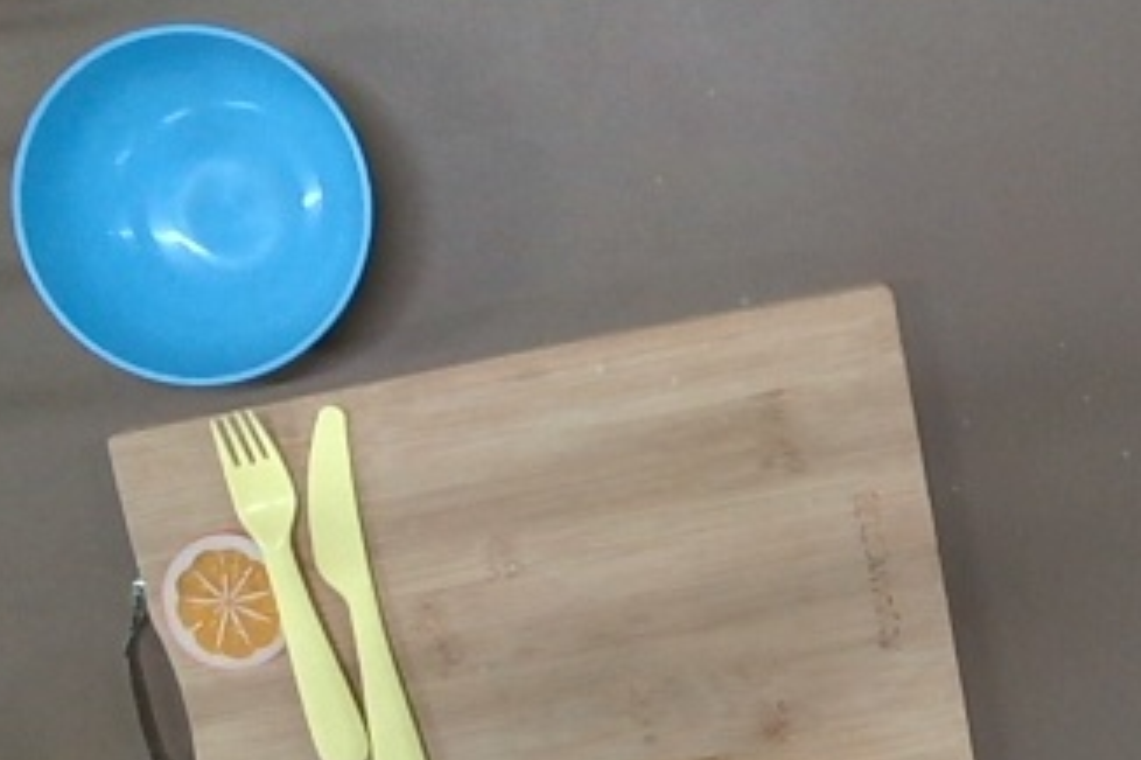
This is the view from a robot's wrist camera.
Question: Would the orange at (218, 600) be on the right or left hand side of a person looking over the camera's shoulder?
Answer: left

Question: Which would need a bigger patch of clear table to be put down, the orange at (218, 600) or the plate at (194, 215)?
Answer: the plate

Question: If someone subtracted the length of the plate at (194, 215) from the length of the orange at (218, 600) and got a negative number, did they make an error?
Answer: no

